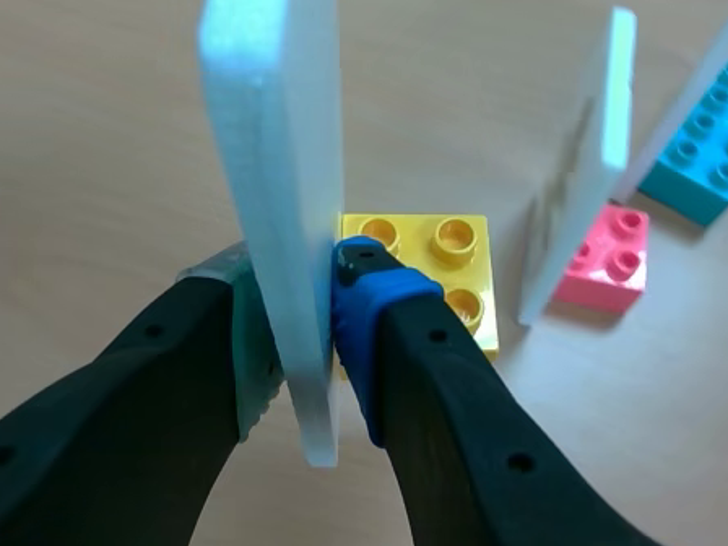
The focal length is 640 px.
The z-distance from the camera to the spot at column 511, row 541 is 5.8 centimetres.
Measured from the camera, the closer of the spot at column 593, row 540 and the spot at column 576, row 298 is the spot at column 593, row 540.
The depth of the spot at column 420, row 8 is 29.7 centimetres.
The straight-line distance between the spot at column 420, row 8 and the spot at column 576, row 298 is 16.0 centimetres.
